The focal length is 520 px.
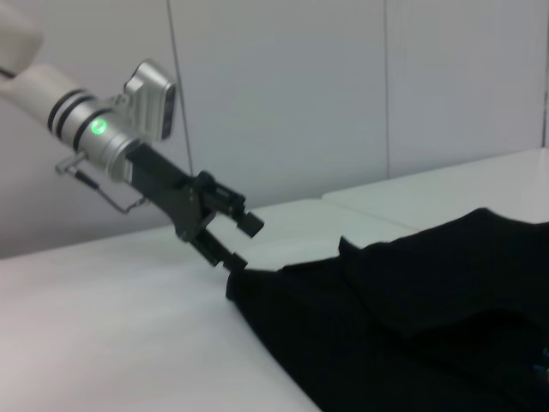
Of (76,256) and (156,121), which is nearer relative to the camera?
(156,121)

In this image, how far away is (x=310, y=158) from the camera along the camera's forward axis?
3.003 feet

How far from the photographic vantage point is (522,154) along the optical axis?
43.20 inches

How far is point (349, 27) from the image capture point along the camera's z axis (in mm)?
883

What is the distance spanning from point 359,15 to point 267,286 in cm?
56.3

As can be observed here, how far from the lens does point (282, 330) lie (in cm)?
43.8

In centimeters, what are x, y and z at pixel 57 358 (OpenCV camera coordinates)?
(-18.2, 12.4, 43.1)

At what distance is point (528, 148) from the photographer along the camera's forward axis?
1.15m

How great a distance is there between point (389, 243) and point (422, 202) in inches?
8.75

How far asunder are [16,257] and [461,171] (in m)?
0.77

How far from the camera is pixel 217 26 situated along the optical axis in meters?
0.78

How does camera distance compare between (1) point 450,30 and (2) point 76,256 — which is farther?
(1) point 450,30

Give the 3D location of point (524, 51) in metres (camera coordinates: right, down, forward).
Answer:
(0.501, -0.319, 1.075)

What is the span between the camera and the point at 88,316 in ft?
1.66

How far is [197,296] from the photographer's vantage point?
529mm

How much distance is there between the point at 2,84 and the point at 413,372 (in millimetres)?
450

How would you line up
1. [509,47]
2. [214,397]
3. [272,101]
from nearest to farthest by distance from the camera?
[214,397] → [272,101] → [509,47]
